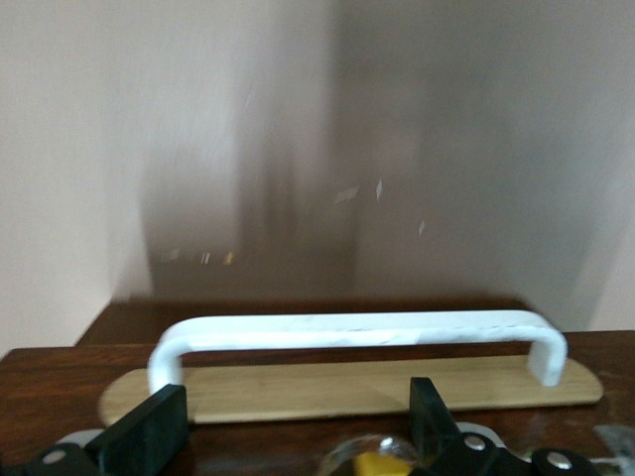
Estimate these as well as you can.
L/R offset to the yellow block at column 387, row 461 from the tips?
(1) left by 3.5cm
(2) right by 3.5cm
2
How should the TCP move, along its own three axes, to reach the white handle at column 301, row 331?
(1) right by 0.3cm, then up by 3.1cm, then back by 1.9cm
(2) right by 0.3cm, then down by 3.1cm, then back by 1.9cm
1
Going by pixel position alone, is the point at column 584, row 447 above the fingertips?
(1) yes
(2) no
2
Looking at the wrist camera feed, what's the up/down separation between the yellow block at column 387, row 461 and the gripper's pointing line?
down by 1.8cm
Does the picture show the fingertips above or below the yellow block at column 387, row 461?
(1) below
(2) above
2
